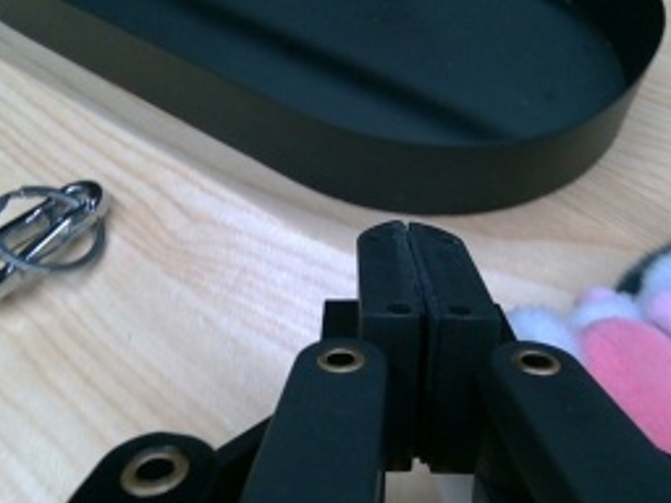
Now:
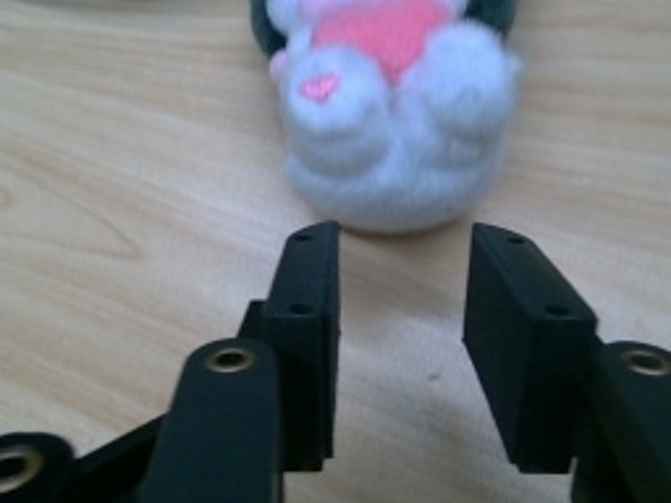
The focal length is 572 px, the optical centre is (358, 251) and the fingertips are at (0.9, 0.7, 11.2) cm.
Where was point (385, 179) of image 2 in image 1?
out of view
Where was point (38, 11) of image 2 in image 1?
[227, 196]
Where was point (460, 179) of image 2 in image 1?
out of view
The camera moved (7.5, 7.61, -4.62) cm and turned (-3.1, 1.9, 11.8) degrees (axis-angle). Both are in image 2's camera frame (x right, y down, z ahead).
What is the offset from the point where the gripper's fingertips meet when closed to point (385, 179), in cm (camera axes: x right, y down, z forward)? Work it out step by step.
Same point in image 1: out of view, so can't triangulate
Depth ~ 12.1 cm
Right of the camera = (x - centre x) * depth / focal length = (385 - 358) * 12.1 / 572 = 0.6 cm
Down from the camera = (y - centre y) * depth / focal length = (179 - 251) * 12.1 / 572 = -1.5 cm
Offset = (right, down, depth) - fingertips = (0.6, -1.5, 12.1) - (0.9, 0.7, 11.2) = (-0.3, -2.2, 0.9) cm
Between the fingers? maybe
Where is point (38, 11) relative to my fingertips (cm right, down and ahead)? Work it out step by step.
Same point in image 1: (227, 196)
Lens distortion: small
With the camera's turn undone = (227, 196) rotated by (3.1, -1.9, -11.8) degrees = (194, 195)
Shift in y = 195 - 11 = 184 px
Pixels from centre = 195 - 251 = -56 px
Depth = (focal length * move down - pixels from centre * move ahead) / shift = (572 * 7.61 - (-56) * (-4.62)) / 184 = (4352.92 - 258.72) / 184 = 4094.2 / 184 = 22.3 cm
Right of the camera ~ -12.7 cm
Down from the camera ~ -9.4 cm
Offset = (right, down, depth) - fingertips = (-12.7, -9.4, 22.3) - (0.9, 0.7, 11.2) = (-13.6, -10.1, 11.1) cm
Between the fingers? no
